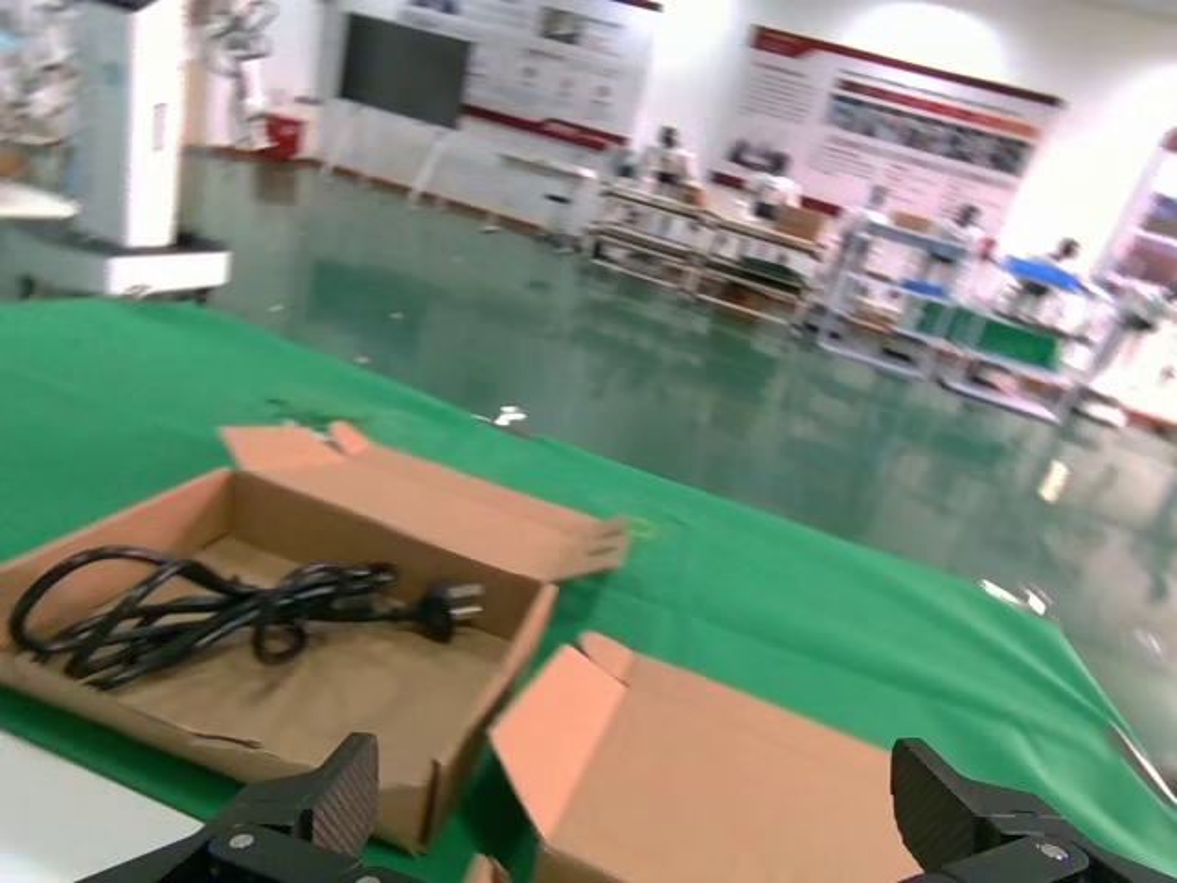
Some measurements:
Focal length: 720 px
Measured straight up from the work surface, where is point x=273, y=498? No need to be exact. 0.04 m
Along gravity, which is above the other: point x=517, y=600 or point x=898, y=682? point x=517, y=600
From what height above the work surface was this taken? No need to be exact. 0.30 m
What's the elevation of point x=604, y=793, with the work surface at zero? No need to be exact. 0.04 m
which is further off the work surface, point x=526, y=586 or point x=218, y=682 point x=526, y=586
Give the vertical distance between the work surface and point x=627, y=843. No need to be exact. 0.04 m
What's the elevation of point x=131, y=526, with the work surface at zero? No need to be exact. 0.05 m
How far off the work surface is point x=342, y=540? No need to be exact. 0.03 m
